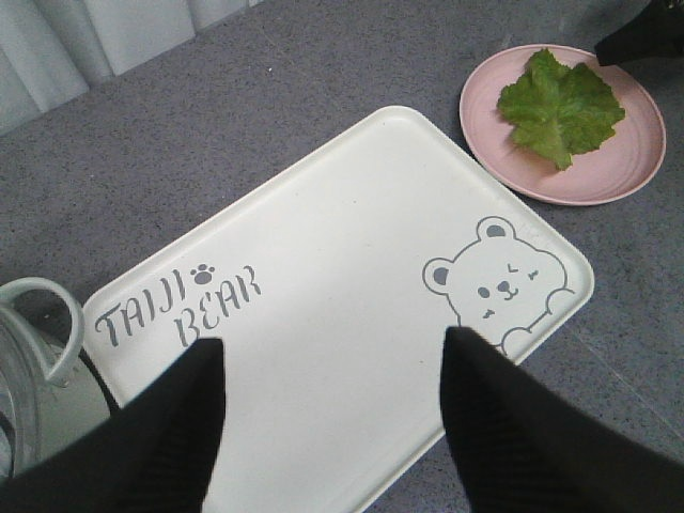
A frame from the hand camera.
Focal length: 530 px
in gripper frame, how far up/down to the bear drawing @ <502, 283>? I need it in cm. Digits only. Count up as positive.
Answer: -14.0
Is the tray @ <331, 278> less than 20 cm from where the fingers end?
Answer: Nope.
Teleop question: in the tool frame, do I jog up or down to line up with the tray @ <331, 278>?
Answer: down
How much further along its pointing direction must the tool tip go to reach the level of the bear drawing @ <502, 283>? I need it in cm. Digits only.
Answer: 31.1
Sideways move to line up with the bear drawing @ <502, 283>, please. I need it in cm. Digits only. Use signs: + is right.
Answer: +15.6
